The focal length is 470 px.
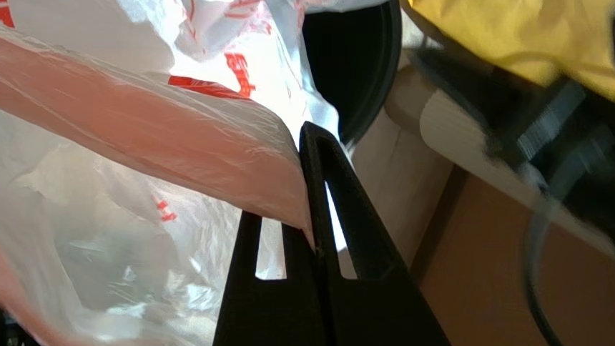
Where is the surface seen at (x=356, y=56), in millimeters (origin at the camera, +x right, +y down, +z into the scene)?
(48, -121, 483)

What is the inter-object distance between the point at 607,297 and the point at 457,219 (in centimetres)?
38.0

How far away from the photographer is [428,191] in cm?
126.0

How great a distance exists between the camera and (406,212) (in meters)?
1.24

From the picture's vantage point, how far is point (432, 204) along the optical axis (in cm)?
130.7

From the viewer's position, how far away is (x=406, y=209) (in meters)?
1.23

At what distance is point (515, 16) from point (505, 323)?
80.3cm

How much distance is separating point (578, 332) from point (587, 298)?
77 mm

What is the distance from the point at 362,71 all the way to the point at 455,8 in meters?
0.33

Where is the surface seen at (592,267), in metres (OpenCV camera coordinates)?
(0.568, 0.190, 1.015)

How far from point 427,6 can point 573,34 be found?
0.22m

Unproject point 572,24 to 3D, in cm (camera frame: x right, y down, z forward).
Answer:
(32.7, -18.6, 61.6)

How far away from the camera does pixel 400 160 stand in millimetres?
1103

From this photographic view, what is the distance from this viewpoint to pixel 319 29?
1.698ft

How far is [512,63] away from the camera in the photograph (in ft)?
2.32

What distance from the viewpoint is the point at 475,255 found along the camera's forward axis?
1.25 meters

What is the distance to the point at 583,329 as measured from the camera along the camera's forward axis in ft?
3.40

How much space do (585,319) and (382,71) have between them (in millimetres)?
857
